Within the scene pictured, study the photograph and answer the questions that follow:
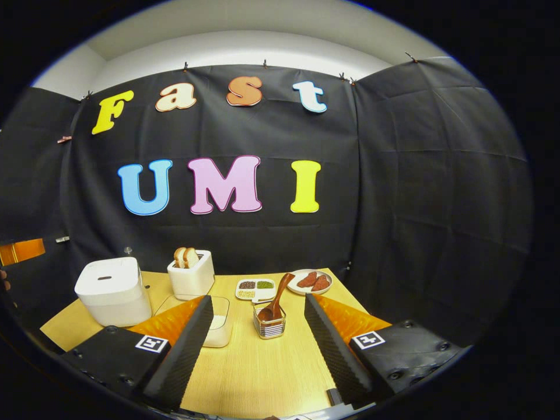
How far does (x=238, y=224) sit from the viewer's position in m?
0.92

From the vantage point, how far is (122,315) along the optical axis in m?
0.30

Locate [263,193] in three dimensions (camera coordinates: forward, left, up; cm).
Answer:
(93.2, 8.0, 9.2)

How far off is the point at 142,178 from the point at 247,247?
685mm

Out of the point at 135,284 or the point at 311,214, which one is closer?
the point at 135,284

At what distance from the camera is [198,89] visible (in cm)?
75.6

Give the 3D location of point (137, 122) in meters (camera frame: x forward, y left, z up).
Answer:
(0.664, 0.738, 0.548)

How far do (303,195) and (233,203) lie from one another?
0.37 m

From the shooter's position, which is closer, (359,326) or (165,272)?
(359,326)

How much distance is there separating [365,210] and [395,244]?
0.985ft

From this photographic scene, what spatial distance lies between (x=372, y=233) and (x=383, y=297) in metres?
0.44

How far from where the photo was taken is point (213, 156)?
0.84 metres

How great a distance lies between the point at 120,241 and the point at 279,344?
0.93 metres

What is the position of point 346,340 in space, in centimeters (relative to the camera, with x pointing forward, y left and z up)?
(6.9, -3.8, -7.6)

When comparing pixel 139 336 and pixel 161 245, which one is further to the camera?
pixel 161 245

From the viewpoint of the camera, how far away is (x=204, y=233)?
87.8cm

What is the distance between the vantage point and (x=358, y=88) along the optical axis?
37.92 inches

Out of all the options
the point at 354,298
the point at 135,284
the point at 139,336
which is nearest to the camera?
the point at 139,336

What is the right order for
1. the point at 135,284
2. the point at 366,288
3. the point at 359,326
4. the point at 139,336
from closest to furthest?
the point at 139,336
the point at 359,326
the point at 135,284
the point at 366,288

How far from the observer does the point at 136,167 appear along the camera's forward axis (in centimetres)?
70.9

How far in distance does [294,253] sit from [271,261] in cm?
13.5

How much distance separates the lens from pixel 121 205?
0.70 metres

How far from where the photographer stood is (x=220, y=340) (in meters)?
0.34
